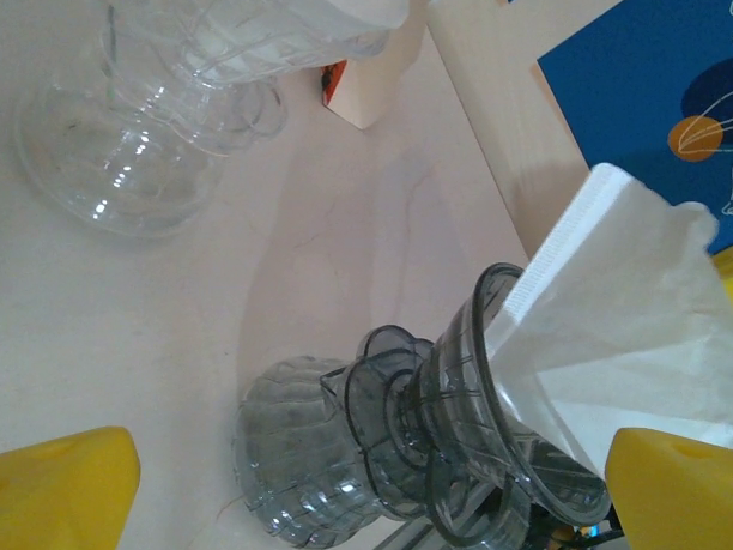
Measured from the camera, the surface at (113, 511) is 8.7 centimeters away.
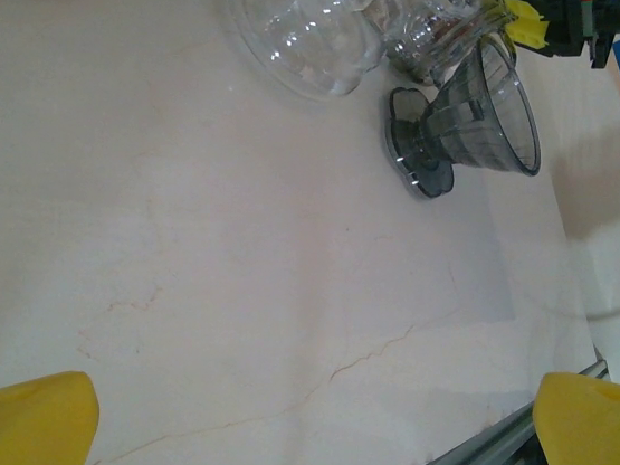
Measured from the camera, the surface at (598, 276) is 70.4 centimeters away.
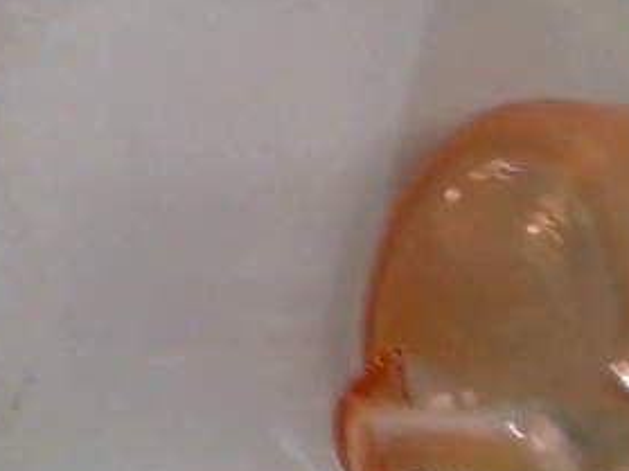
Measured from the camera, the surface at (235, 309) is 17.6 centimeters away.
